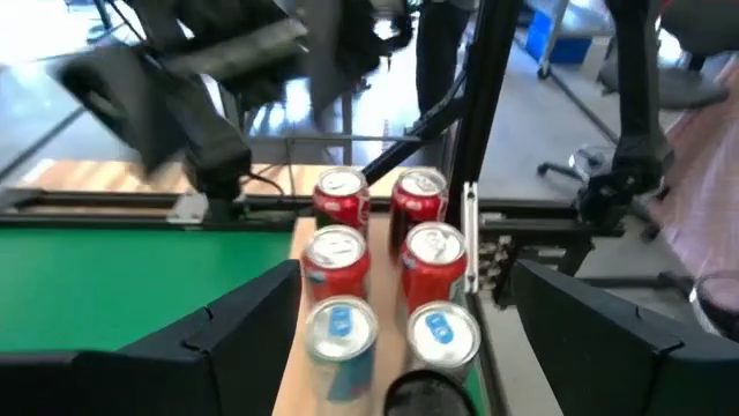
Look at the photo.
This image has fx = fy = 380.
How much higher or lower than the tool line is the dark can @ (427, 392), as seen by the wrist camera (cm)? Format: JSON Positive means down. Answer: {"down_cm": 11.9}
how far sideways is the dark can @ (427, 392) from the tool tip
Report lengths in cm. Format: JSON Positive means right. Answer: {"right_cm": 2.2}
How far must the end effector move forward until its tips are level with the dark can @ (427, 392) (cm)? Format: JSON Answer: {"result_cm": 7.5}
